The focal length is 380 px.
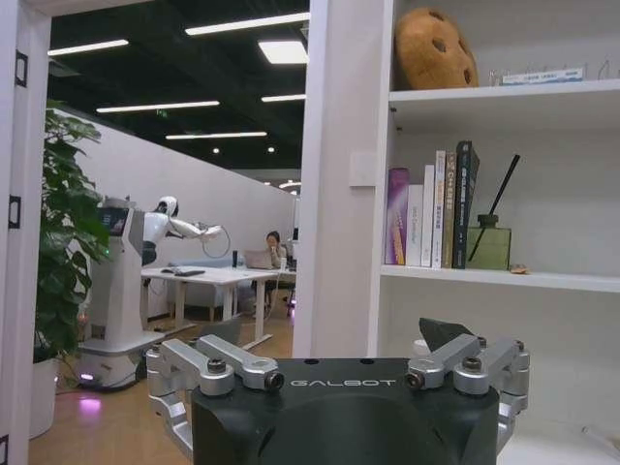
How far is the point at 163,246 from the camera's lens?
4.363 metres

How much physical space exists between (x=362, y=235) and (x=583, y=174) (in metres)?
0.519

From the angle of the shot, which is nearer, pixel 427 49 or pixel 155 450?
pixel 427 49

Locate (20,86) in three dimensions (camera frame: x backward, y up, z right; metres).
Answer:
(-1.397, 0.557, -1.070)

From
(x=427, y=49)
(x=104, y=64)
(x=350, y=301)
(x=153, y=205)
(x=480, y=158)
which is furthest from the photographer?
(x=104, y=64)

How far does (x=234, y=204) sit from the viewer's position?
598.7 centimetres

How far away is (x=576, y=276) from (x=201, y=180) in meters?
5.037

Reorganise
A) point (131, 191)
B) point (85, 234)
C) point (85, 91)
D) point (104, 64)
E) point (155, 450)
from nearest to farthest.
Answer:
point (155, 450) < point (85, 234) < point (131, 191) < point (104, 64) < point (85, 91)

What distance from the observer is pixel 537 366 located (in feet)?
2.850

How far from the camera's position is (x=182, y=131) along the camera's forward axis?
6.881 meters

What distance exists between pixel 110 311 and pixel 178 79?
4994 mm

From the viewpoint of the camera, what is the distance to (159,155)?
14.916 feet

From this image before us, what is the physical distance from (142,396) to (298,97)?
4.797m

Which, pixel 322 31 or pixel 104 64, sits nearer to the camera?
pixel 322 31

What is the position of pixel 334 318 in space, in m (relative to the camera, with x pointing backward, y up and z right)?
(-1.019, -0.216, 0.065)

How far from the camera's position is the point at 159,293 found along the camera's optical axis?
4.351 meters

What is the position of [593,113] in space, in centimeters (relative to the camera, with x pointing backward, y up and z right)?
(-74.1, 24.3, 55.7)

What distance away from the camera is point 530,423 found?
83.9cm

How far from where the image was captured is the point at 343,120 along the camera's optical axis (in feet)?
3.330

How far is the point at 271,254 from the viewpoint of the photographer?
15.073 ft

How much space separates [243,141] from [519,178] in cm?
648.4

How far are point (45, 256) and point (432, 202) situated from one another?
192.7 cm

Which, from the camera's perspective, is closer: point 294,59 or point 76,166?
point 76,166
